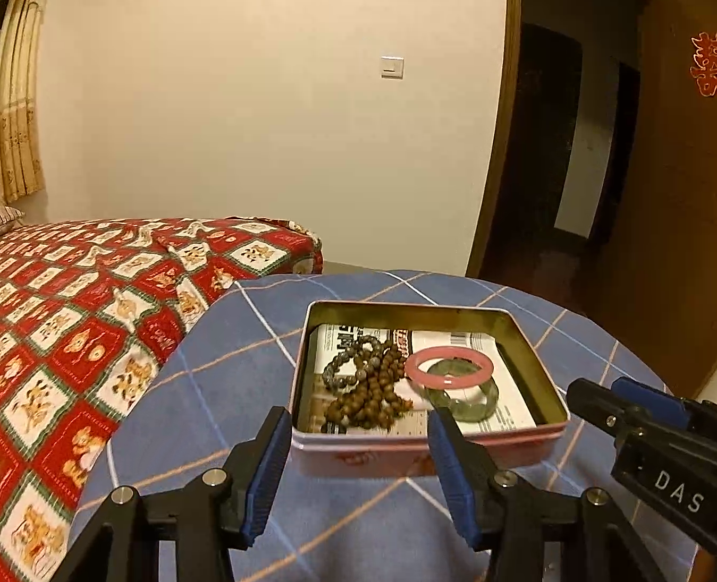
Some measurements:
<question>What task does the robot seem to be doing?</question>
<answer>Picking up or sorting bracelets</answer>
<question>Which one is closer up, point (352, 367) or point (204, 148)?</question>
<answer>point (352, 367)</answer>
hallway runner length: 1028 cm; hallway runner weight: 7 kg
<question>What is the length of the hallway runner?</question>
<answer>The hallway runner is 1028 cm long.</answer>
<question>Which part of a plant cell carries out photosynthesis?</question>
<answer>Photosynthesis takes place in the chloroplasts.</answer>
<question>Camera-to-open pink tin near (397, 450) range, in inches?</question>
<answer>7.0</answer>
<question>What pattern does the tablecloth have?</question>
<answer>It has crossing pale and tan lines that form a plaid pattern on blue.</answer>
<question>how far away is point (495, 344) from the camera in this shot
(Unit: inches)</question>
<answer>12.8</answer>
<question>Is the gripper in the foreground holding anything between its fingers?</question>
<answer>No, its fingers are open and nothing is held between them.</answer>
